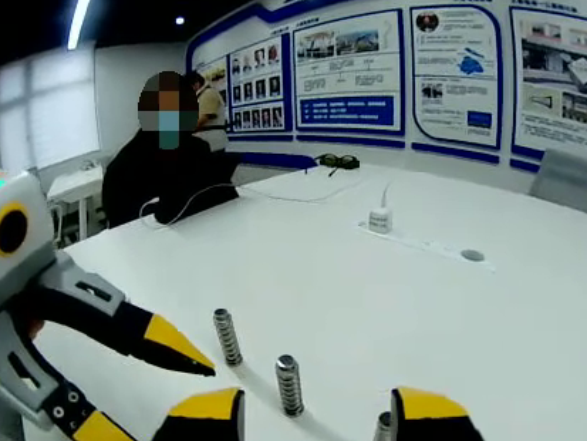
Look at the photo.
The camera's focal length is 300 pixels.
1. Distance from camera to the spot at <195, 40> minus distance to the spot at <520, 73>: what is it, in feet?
8.3 feet.
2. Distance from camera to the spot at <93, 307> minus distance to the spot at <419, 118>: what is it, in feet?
-6.2 feet.
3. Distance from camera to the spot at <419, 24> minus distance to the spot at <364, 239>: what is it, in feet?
4.1 feet.
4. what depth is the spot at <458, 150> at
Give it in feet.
6.2 feet.
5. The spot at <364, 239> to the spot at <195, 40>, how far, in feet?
15.6 feet.
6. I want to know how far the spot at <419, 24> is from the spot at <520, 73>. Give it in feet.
2.7 feet.
